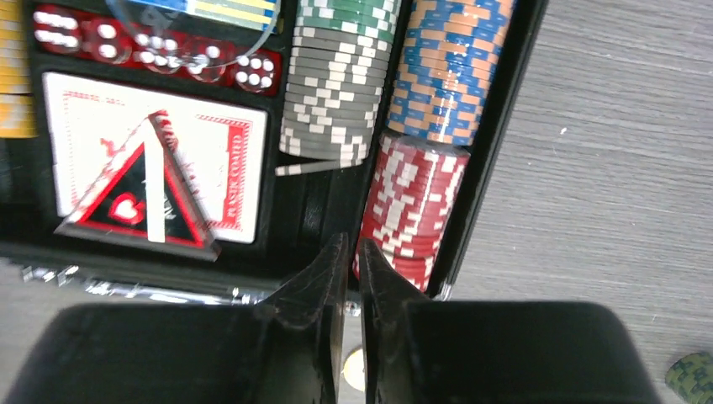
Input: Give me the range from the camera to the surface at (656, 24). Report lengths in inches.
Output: Approximately 7.1 in.
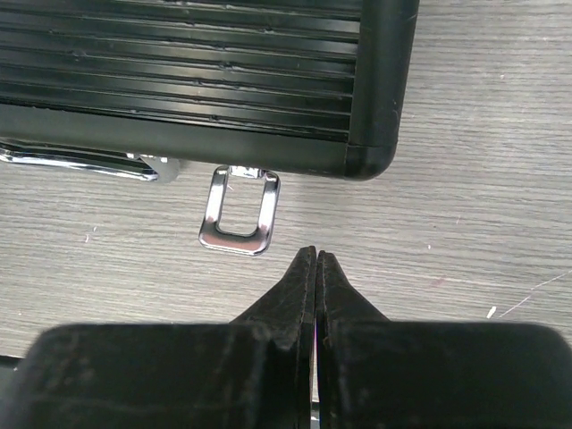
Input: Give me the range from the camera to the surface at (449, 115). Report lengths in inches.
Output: Approximately 6.2 in.
